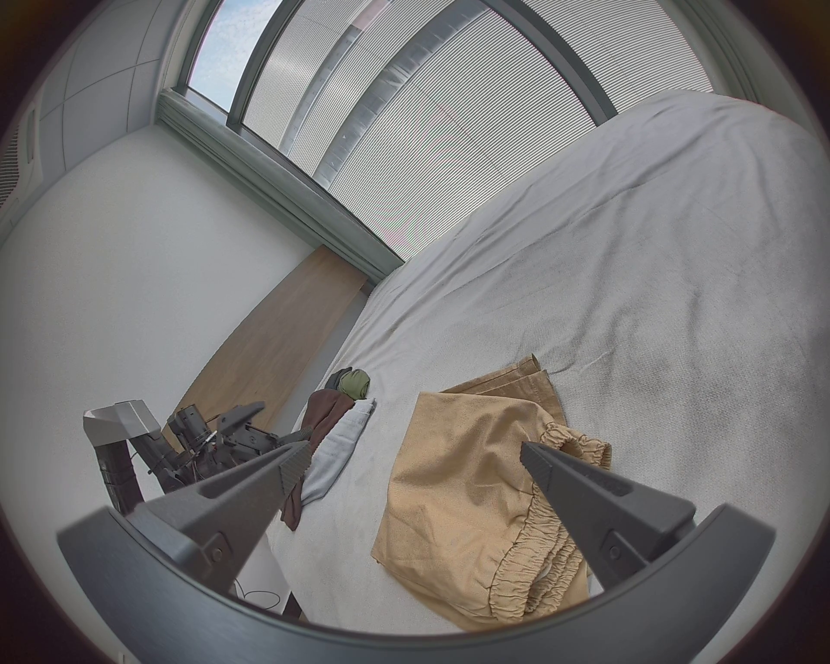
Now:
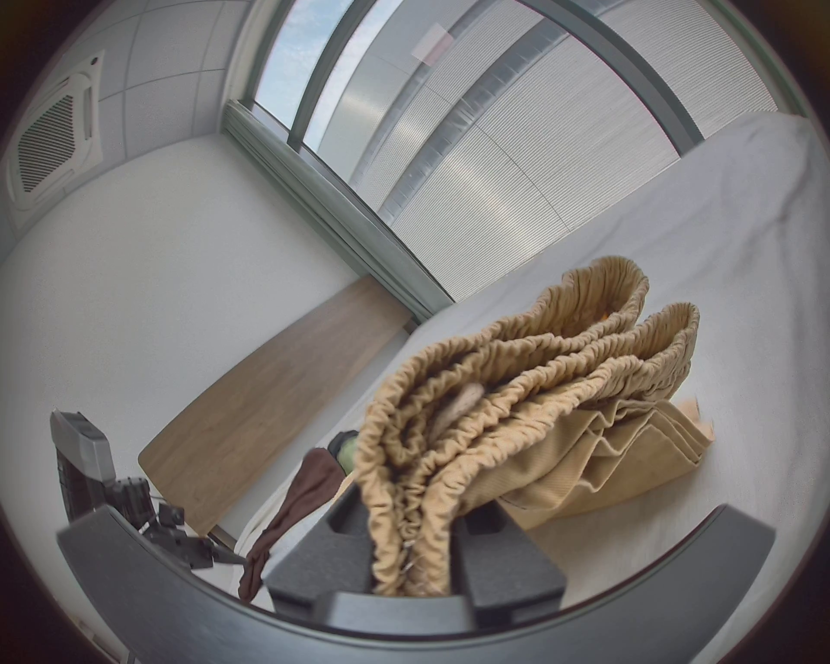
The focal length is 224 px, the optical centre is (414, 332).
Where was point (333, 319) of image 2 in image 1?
[299, 290]
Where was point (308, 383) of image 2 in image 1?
[289, 349]
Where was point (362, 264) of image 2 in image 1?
[316, 236]
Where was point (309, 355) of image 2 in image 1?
[284, 325]
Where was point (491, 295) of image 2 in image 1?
[434, 250]
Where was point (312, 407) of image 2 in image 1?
[297, 369]
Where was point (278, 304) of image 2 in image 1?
[245, 285]
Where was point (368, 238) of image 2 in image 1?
[319, 211]
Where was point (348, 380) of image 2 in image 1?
[322, 341]
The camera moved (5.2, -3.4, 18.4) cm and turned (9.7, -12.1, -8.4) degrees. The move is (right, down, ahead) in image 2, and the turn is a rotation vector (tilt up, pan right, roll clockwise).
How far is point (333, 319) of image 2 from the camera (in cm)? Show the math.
Match in image 1: (299, 290)
Lens distortion: too large to triangulate
Depth by eye ≈ 111.1 cm
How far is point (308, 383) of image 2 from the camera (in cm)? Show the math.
Match in image 1: (289, 349)
Lens distortion: too large to triangulate
Depth by eye ≈ 91.3 cm
